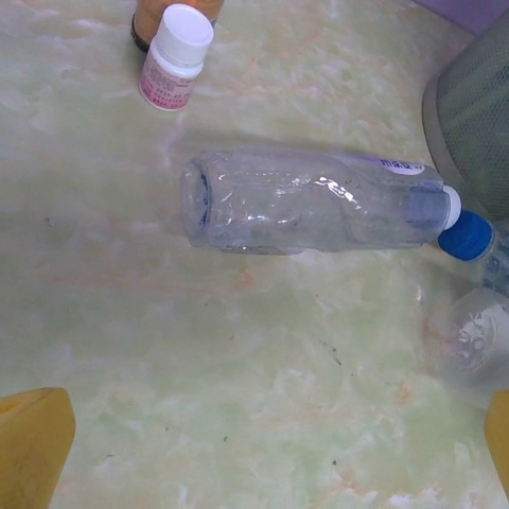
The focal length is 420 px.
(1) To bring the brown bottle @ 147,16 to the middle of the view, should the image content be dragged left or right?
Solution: Right
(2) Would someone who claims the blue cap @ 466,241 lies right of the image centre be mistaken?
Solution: No
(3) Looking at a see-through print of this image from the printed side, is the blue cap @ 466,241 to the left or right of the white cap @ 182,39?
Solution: Right
